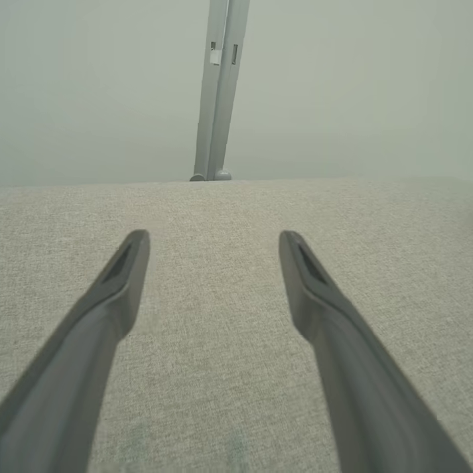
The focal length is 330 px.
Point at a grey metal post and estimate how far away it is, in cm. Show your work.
Position in the image: (217, 87)
Edges: (201, 86), (236, 89)
Span in the image = √((236 − 201)² + (89 − 86)²) = 35 px
Actual span ≈ 7.0 cm
Depth = focal length × actual span / span in the image = 330 × 7.0 / 35 = 66.0 cm
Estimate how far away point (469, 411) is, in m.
0.182
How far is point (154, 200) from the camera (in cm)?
33.6
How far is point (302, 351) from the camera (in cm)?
20.1
